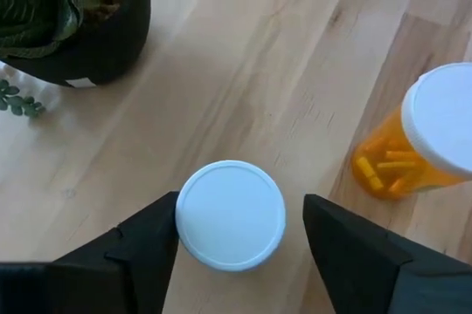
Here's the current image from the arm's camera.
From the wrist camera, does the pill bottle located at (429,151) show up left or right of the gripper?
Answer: right
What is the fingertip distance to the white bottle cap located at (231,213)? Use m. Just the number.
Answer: 0.017
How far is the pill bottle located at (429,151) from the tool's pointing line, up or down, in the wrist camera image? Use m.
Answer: 0.025 up
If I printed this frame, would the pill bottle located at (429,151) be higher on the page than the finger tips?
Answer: yes
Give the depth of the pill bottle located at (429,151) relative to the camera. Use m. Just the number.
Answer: 0.096
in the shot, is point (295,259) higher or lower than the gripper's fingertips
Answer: lower
